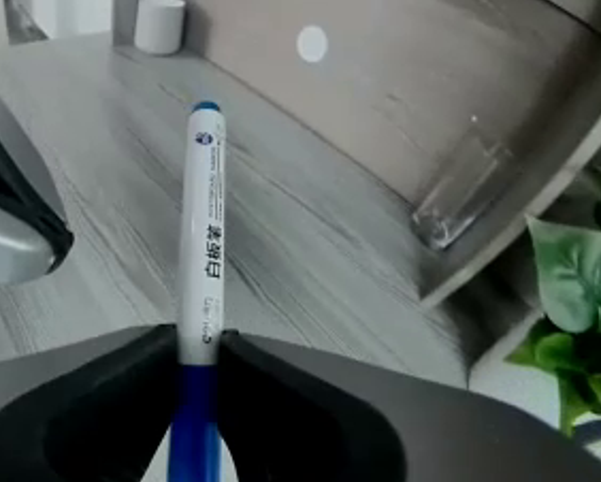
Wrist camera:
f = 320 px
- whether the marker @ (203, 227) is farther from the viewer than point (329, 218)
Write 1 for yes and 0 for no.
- 0
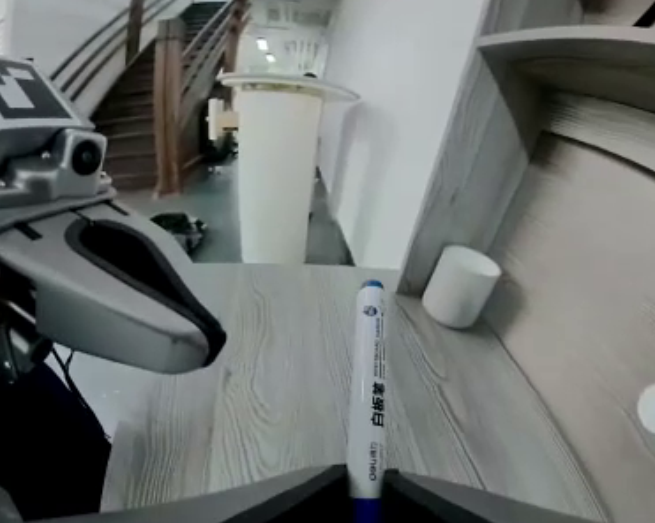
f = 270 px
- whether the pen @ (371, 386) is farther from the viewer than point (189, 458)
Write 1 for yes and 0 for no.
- 0
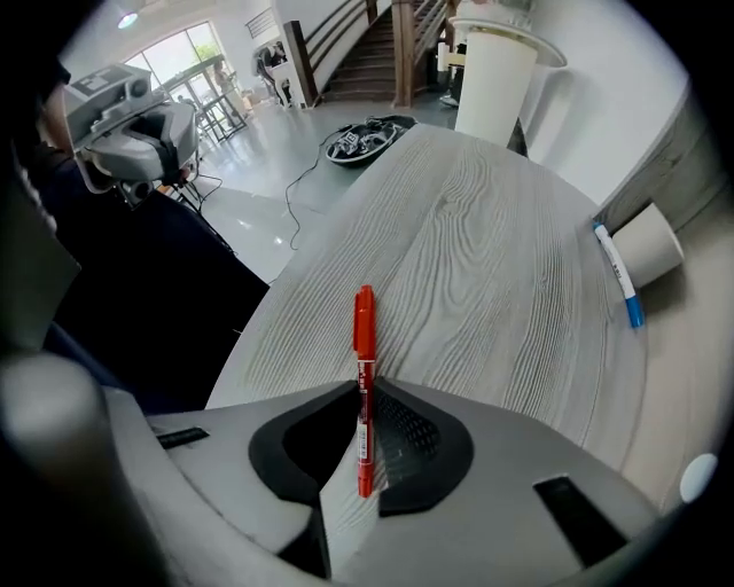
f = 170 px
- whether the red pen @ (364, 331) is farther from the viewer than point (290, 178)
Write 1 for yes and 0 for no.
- 0
